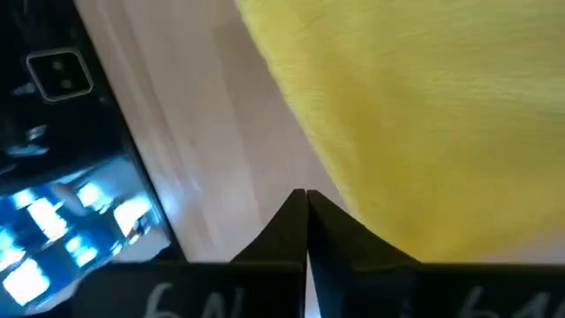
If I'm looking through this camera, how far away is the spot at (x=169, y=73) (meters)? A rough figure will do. about 0.23m
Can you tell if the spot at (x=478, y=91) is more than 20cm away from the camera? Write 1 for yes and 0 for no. 0
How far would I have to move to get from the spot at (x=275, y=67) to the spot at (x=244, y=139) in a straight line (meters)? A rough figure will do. about 0.07m
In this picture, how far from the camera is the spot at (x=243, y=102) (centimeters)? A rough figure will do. about 19cm
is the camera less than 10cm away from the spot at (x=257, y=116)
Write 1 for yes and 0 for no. 0
